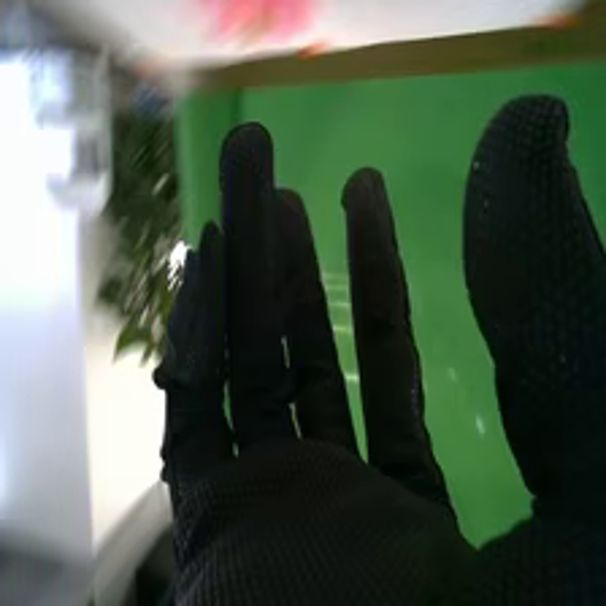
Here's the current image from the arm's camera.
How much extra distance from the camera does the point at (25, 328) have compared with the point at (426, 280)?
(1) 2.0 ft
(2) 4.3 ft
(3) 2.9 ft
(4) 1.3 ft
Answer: (2) 4.3 ft
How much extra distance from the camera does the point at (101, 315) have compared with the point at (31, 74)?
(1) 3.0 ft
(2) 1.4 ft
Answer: (2) 1.4 ft
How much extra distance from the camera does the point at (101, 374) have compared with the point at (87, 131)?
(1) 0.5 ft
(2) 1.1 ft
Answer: (2) 1.1 ft
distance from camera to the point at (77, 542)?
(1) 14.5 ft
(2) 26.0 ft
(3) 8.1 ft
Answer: (3) 8.1 ft
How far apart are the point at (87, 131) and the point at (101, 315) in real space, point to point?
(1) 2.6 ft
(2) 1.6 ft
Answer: (1) 2.6 ft
